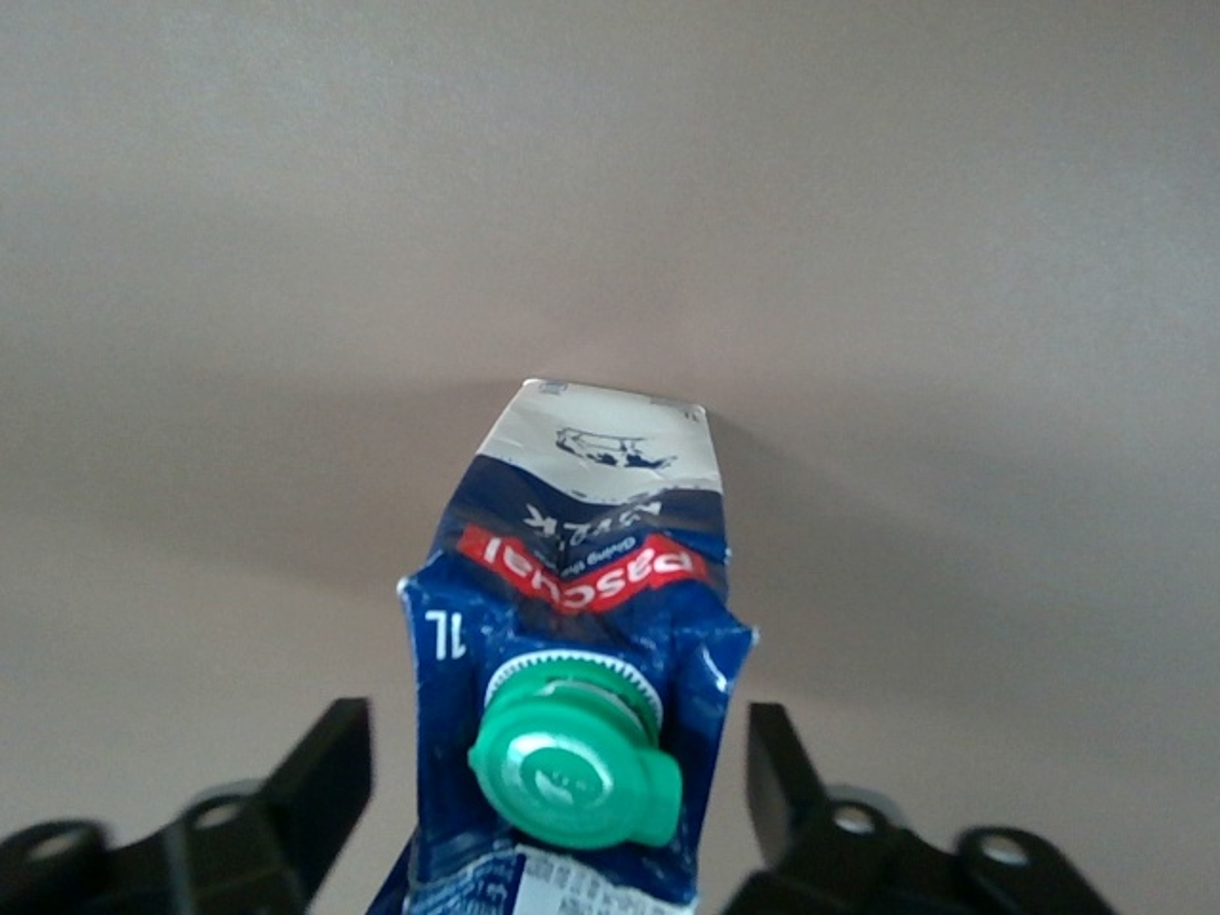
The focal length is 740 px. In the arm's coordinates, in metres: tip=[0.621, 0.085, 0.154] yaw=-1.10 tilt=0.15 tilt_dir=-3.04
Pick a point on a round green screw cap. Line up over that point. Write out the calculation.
Round green screw cap: at (569, 763)
Where the gripper would land: (566, 728)
Error right in the picture: about 0.006 m
Error up in the picture: about 0.025 m (as if seen from straight overhead; perspective puts the point's pixel below the landing spot)
Picture right, in the arm's axes = (cos(yaw), sin(yaw)) = (cos(-1.10), sin(-1.10)) = (0.454, -0.891)
Picture up, in the arm's axes = (-sin(yaw), cos(yaw)) = (0.891, 0.454)
Move = error right * picture right + error up * picture up = 0.006 * (0.454, -0.891) + 0.025 * (0.891, 0.454) = (0.025, 0.006) m
New position = tip + move = (0.621, 0.085) + (0.025, 0.006) = (0.646, 0.091) m
Distance to move = sqrt(0.025^2 + 0.006^2) = 0.026 m
Lined up to begin with (within 0.02 m)? 0.026 >= 0.02, so no
